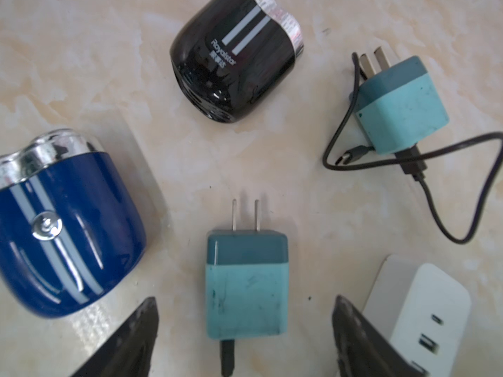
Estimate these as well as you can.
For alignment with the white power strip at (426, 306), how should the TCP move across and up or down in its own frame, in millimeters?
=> Shift 99 millimeters to the right and 27 millimeters down.
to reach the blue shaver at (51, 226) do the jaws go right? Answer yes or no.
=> no
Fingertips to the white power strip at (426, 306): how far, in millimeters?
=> Approximately 106 millimeters.
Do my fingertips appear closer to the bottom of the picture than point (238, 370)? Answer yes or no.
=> No.
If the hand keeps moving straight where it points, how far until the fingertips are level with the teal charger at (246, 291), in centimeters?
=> Looks like 1.5 centimeters.
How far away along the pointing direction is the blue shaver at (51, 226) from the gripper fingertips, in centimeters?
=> 1.3 centimeters more.
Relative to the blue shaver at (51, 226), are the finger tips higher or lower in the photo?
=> The finger tips are lower in the photo.
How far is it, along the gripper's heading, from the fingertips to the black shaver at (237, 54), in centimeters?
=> 6.9 centimeters.
